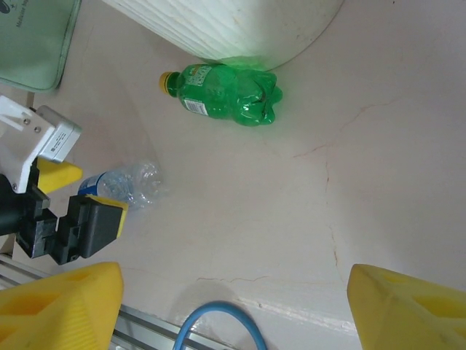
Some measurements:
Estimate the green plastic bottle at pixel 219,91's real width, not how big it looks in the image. My estimate is 2.2 in.
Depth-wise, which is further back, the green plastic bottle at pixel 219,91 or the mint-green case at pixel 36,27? The mint-green case is more distant.
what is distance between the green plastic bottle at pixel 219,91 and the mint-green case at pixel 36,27 ~18.0 in
